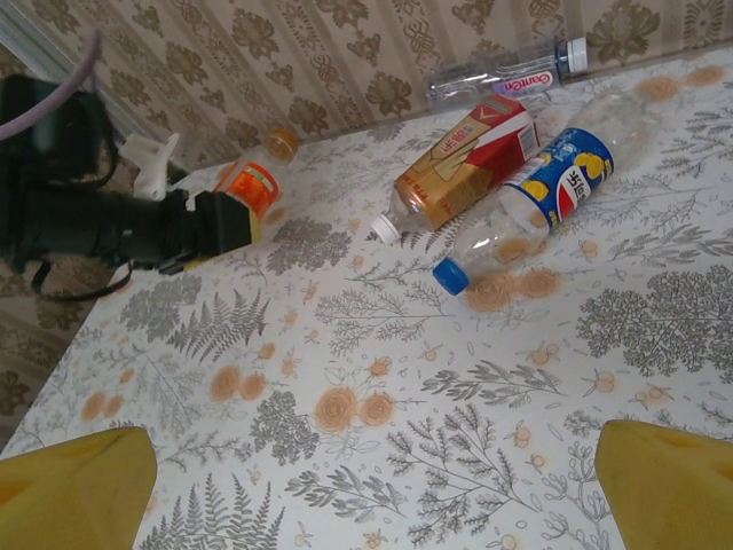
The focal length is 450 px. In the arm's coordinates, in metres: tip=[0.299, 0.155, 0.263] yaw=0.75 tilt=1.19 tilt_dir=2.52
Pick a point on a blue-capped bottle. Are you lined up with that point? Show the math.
Blue-capped bottle: pixel (609, 136)
Spot straight below the gripper: below the picture
Error right in the picture: about 0.132 m
Error up in the picture: about 0.298 m
Picture right, in the arm's axes = (cos(yaw), sin(yaw)) = (cos(0.75), sin(0.75)) = (0.732, 0.682)
Picture up, in the arm's axes = (-sin(yaw), cos(yaw)) = (-0.682, 0.732)
Move = error right * picture right + error up * picture up = 0.132 * (0.732, 0.682) + 0.298 * (-0.682, 0.732) = (-0.107, 0.308) m
Target = tip + move = (0.299, 0.155) + (-0.107, 0.308) = (0.192, 0.463) m
Length of the move = sqrt((-0.107)^2 + 0.308^2) = 0.326 m
Lined up (within 0.02 m)? 0.326 >= 0.02, so no
